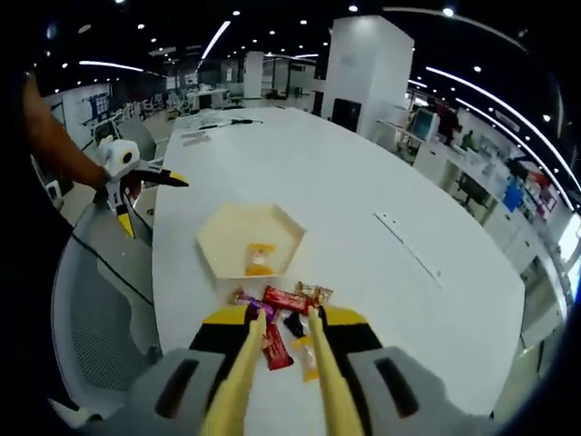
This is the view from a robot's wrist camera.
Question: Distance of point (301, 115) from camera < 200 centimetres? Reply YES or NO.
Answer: YES

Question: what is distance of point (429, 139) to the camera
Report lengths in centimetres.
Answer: Roughly 161.2 centimetres

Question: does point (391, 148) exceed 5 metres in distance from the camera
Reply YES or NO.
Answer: NO

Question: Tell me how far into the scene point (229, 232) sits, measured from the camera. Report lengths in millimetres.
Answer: Roughly 405 millimetres

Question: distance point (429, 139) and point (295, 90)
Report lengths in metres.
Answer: Roughly 5.211 metres

